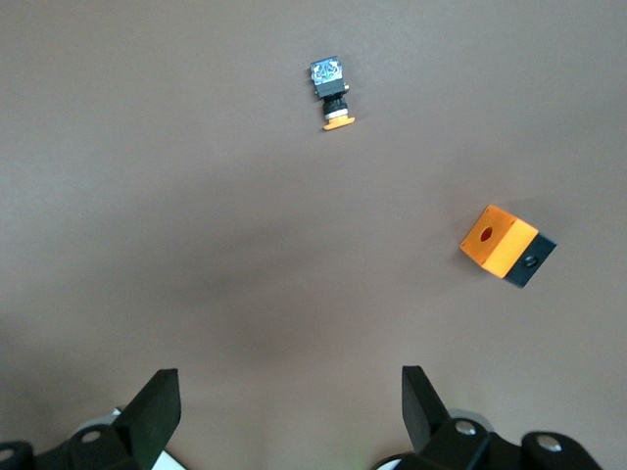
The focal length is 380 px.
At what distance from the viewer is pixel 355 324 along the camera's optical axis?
0.572 meters

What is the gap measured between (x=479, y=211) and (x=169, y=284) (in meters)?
0.447

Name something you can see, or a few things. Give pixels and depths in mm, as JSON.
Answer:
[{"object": "orange cube", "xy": [507, 245], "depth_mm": 457}]

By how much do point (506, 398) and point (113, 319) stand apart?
636 mm

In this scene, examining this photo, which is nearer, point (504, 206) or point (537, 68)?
point (537, 68)

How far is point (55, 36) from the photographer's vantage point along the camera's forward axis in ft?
1.444

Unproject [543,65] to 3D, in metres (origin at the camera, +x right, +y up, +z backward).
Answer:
(0.280, 0.212, -0.463)

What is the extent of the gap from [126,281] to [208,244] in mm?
133

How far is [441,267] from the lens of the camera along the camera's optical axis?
546 millimetres

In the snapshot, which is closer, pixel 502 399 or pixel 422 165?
pixel 422 165

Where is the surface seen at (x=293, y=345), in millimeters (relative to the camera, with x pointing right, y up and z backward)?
(-34, -166, -580)

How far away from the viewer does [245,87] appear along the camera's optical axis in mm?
462

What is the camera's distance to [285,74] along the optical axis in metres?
0.459

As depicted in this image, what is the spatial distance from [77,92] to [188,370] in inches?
16.43

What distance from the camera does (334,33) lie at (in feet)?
1.463

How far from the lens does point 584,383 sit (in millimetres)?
617

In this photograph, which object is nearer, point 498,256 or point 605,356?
point 498,256

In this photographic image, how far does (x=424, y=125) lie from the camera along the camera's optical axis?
482 millimetres
